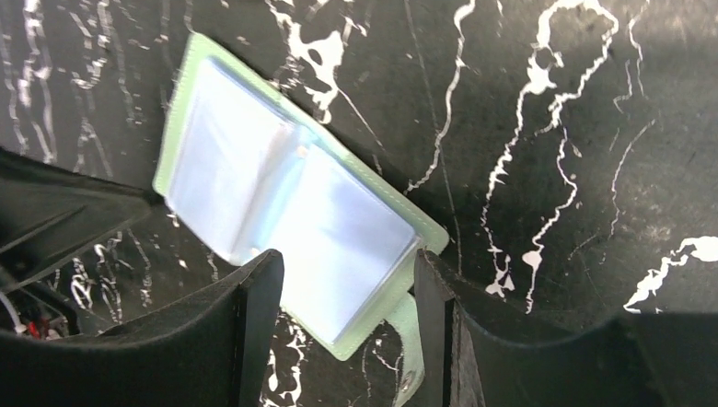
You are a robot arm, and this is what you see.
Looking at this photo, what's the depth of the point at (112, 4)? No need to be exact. 23cm.
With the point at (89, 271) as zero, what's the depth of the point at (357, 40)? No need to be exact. -17cm.
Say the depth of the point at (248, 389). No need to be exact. 10cm.
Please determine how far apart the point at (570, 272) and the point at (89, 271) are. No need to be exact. 36cm.
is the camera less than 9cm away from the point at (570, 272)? No.
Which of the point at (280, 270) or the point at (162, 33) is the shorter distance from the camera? The point at (280, 270).
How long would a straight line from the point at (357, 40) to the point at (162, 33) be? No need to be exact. 12cm.
